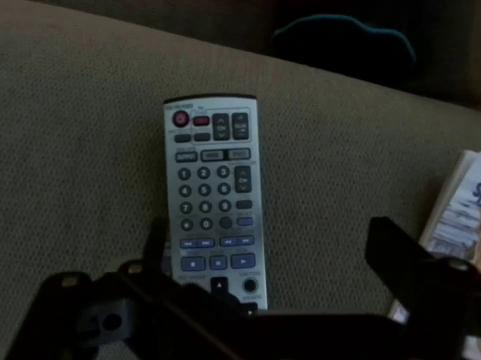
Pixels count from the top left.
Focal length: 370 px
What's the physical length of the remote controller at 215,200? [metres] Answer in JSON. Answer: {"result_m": 0.11}
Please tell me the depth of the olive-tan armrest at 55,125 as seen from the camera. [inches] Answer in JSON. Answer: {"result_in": 9}
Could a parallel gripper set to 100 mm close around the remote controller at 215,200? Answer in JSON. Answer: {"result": true}
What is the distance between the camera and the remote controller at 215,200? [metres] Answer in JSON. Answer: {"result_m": 0.21}
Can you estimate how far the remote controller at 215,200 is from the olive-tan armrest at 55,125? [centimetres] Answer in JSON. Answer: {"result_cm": 11}
